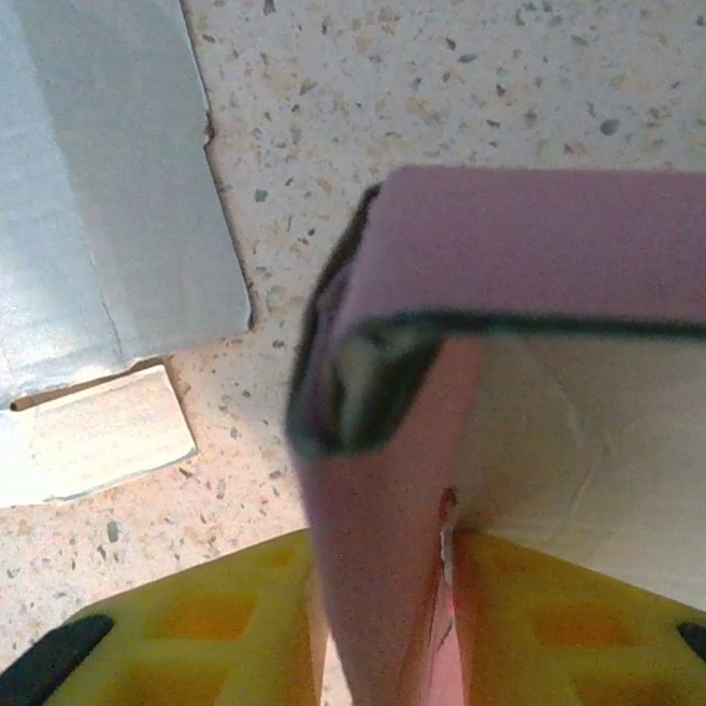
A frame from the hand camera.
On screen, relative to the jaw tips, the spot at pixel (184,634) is lower.
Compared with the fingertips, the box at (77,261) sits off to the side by 3 inches left.
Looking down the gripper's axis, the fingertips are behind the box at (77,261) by 2 inches.
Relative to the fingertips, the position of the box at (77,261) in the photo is higher.
